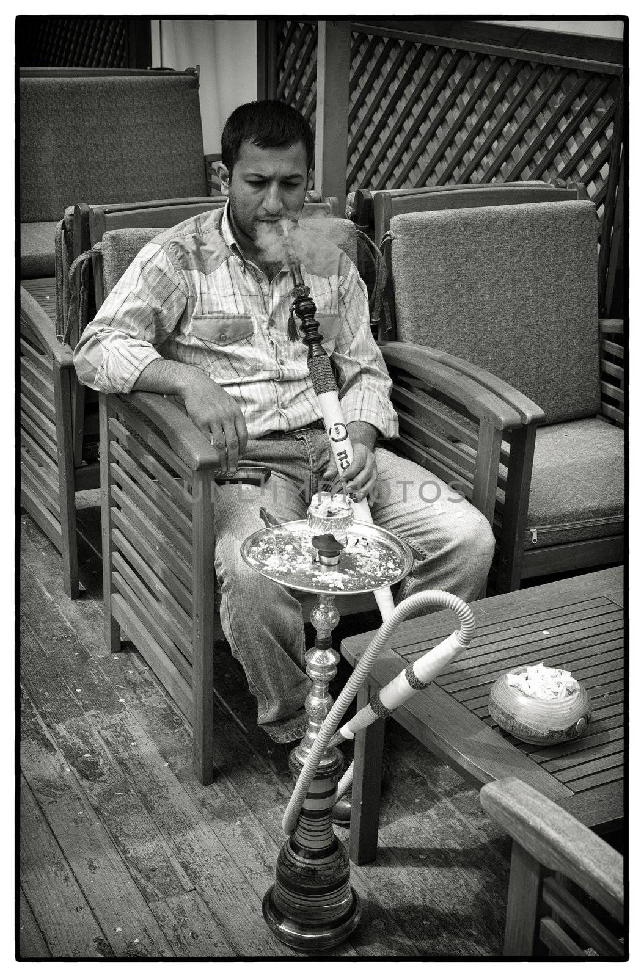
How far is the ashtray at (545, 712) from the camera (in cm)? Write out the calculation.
Edges: (488, 706), (591, 706)
True span: about 15.8 cm
Span in pixels = 591 - 488 = 103 px
Focal length: about 1010 px
Depth = focal length * true span / span in pixels = 1010 * 15.8 / 103 = 154.9 cm
